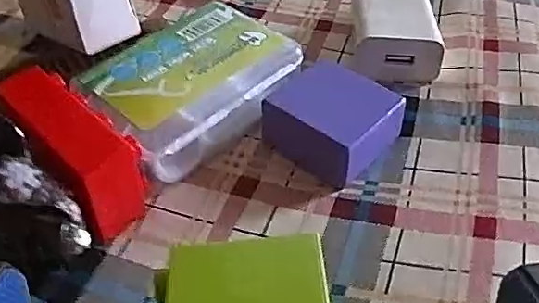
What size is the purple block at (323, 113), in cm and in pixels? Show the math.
Real span ≈ 4.4 cm
Edges: (280, 84), (383, 153)
Apparent span = √((383 - 280)² + (153 - 84)²) = 124 px
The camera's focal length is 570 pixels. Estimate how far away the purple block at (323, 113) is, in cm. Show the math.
Depth = focal length × real span / apparent span = 570 × 4.4 / 124 = 20.2 cm
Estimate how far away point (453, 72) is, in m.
0.239
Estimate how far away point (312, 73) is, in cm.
21.2
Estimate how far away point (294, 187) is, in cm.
19.5
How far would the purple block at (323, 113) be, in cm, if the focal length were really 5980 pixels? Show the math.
Depth = focal length × real span / apparent span = 5980 × 4.4 / 124 = 212.2 cm
